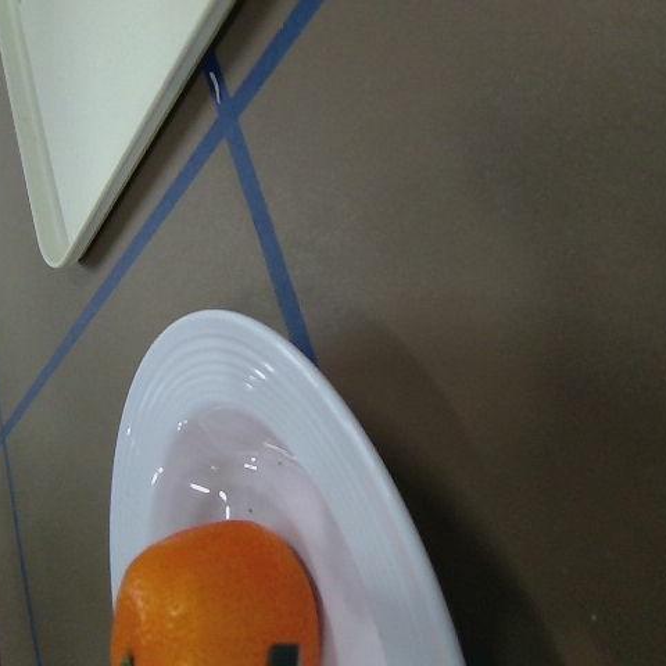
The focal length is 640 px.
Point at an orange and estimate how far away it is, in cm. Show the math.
Location: (217, 593)
Endpoints: (118, 593), (312, 593)
Span in pixels = 312 - 118 = 194 px
Physical span: about 6.0 cm
Distance from the camera = focal length * physical span / span in pixels = 640 * 6.0 / 194 = 19.8 cm
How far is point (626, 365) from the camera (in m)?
0.142
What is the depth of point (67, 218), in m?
0.392
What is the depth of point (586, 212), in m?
0.148
